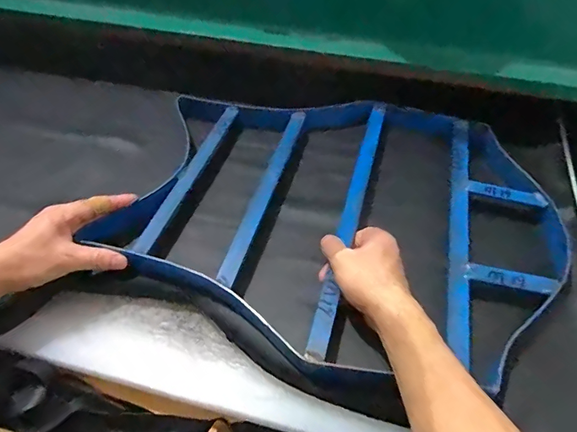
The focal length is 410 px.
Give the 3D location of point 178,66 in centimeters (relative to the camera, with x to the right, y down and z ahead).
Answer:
(-17.3, -23.6, 65.0)

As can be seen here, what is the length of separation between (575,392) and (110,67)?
71.2cm

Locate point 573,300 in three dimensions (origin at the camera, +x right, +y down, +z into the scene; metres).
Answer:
(0.288, 0.086, 0.407)

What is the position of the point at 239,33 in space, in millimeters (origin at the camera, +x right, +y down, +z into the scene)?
(-74, -277, 621)

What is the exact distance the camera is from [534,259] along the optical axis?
43.2 cm

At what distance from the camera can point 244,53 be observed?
638mm

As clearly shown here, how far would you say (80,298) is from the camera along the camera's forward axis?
47.4 centimetres

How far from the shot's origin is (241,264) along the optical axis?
0.443 m

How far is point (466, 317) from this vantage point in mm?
394

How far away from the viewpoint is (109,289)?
47.7cm

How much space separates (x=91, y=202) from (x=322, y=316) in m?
0.282

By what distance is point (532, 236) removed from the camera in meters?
0.452

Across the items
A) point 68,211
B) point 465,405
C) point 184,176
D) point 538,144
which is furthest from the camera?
point 538,144

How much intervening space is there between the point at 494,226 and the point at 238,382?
33.0cm

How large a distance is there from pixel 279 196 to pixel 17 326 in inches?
12.75

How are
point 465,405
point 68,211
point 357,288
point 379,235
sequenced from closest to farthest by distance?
point 465,405 → point 357,288 → point 379,235 → point 68,211

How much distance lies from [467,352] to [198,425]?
0.877ft

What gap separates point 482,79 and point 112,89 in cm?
54.9

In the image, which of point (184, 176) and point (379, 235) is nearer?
point (379, 235)

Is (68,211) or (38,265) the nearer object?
(38,265)

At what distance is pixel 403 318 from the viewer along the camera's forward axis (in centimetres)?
32.8

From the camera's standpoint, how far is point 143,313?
46.5 centimetres

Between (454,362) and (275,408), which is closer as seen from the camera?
(454,362)
